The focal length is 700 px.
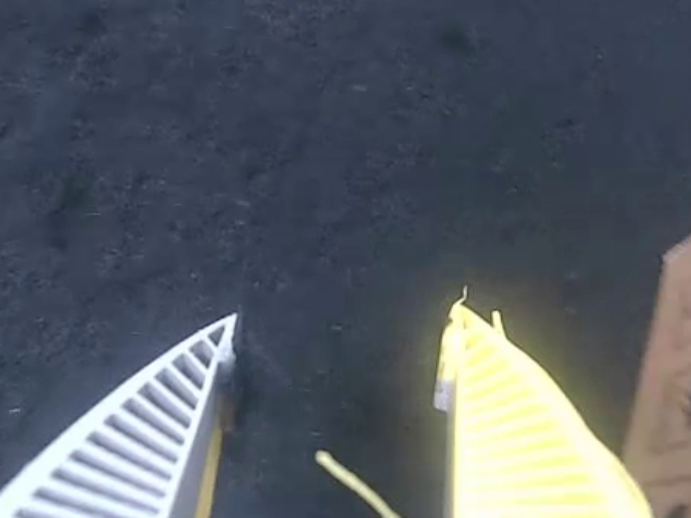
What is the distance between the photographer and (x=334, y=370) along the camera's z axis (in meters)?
0.199

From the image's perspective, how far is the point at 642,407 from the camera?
0.209 metres

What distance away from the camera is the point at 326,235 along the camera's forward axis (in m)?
0.213

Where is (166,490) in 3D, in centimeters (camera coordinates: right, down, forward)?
(-2.2, 2.8, 8.7)

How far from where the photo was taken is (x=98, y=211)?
0.202m

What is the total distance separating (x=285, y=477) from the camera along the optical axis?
0.186 m

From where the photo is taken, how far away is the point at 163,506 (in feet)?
0.276

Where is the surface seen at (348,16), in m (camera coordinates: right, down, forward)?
(0.001, -0.084, 0.241)

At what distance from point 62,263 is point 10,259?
0.046 ft

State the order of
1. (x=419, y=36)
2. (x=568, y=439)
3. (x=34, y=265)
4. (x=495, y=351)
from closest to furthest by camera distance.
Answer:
(x=568, y=439)
(x=495, y=351)
(x=34, y=265)
(x=419, y=36)

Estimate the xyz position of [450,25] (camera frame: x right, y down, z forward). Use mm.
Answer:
(37, -83, 248)

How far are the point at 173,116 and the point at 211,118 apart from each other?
11mm

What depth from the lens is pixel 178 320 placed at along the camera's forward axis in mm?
196

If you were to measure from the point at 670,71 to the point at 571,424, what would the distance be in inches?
8.05

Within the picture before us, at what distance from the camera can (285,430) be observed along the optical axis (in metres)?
0.191

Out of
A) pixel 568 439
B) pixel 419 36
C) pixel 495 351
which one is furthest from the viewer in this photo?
pixel 419 36

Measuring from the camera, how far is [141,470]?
89mm

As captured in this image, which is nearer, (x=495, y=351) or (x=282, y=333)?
(x=495, y=351)

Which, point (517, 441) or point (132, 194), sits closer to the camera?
point (517, 441)

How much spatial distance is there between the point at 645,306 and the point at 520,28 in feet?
0.352

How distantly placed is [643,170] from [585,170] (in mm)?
22

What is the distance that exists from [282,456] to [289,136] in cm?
9.7
